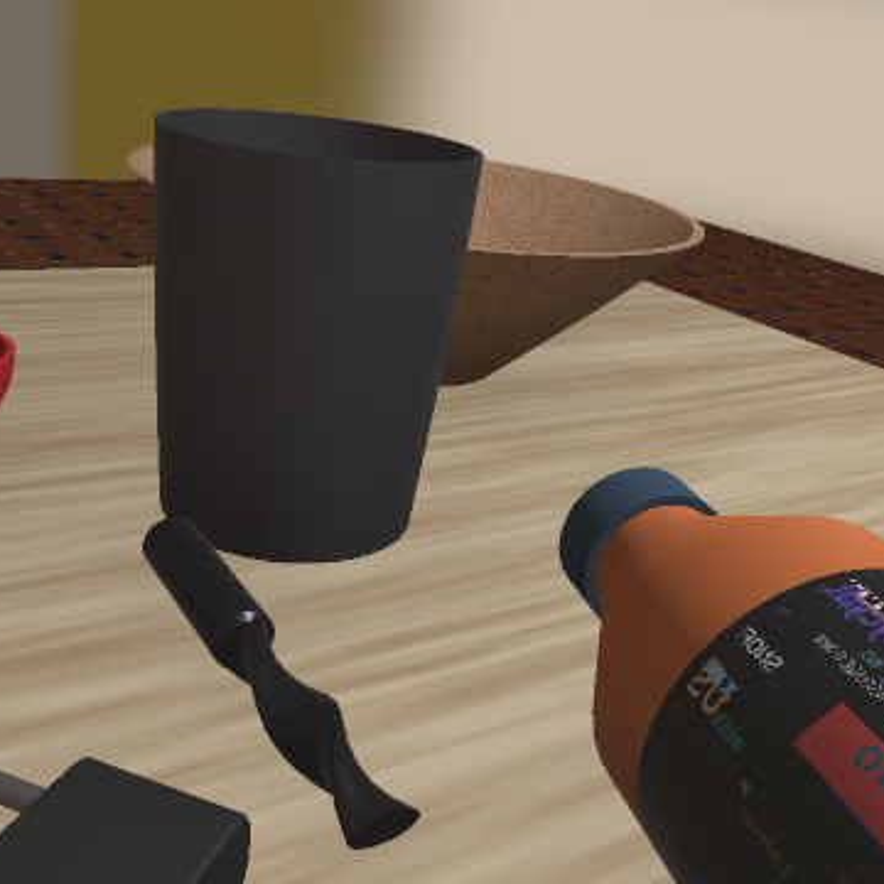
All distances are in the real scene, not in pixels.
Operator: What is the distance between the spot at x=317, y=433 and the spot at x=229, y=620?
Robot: 0.051 meters.
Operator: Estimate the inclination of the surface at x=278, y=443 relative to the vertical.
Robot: 4 deg.
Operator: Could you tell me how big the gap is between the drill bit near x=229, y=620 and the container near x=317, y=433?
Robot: 0.008 meters.
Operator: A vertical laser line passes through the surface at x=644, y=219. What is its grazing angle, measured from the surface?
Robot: 43 deg.
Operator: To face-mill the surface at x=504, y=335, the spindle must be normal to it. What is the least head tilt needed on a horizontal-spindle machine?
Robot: 46 deg.
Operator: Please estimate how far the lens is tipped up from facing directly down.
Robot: 69 deg.
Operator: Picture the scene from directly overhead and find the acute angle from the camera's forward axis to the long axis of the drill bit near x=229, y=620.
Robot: 35 deg.
